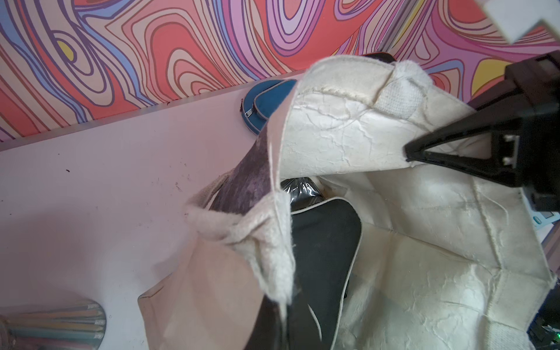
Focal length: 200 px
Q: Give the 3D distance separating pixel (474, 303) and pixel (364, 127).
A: ~23.4cm
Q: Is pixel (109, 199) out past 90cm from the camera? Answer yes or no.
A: No
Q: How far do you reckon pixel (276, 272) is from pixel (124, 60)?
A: ~52.1cm
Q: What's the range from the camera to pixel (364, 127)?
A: ~17.3cm
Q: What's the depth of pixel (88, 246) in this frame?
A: ~33.3cm
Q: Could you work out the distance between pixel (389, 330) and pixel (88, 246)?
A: ~48.3cm
